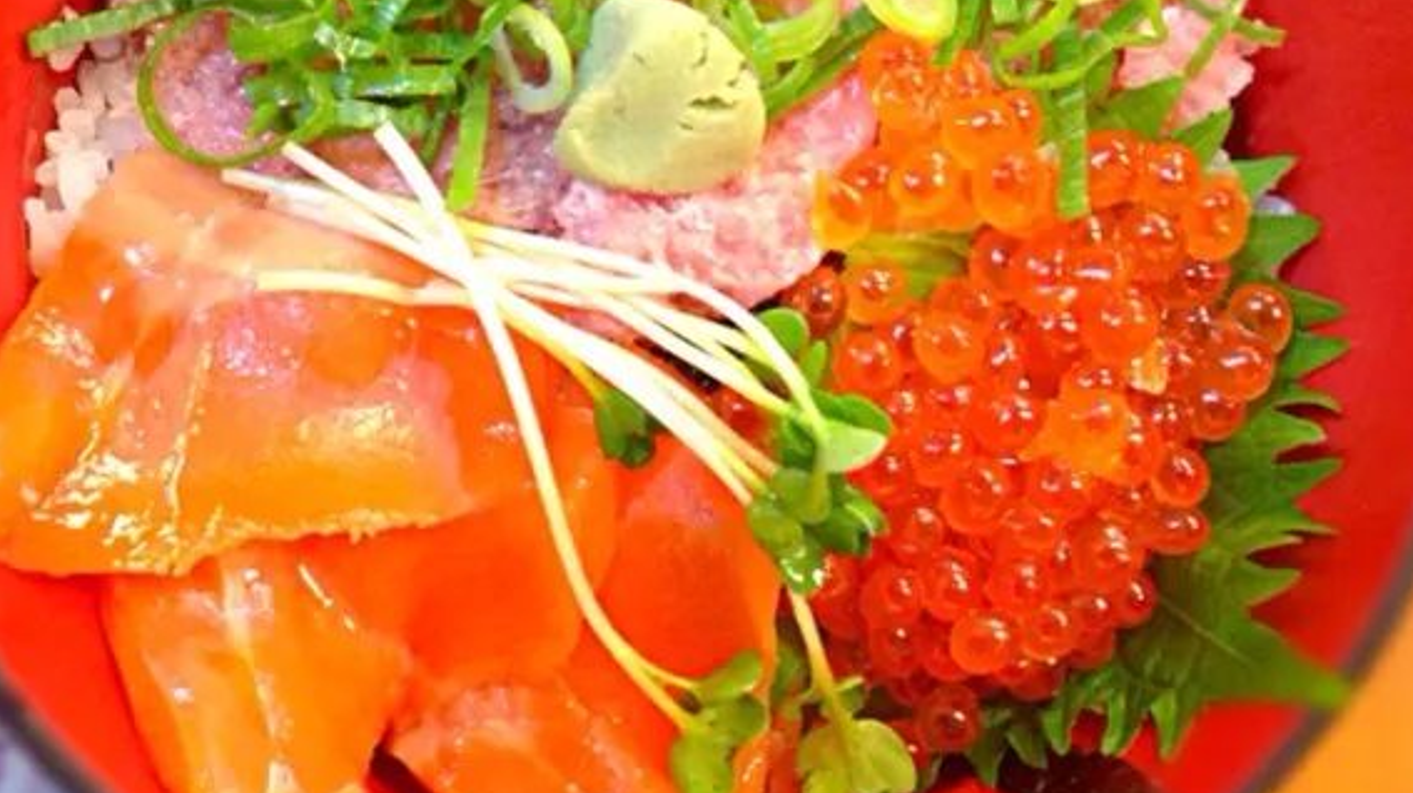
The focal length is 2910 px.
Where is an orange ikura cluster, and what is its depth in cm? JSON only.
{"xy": [1022, 390], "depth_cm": 30.1}
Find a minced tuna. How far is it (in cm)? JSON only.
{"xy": [517, 160], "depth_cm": 31.5}
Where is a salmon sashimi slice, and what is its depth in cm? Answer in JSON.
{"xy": [220, 390], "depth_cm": 30.0}
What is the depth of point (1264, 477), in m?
0.307
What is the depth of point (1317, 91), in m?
0.312
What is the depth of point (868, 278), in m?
0.305
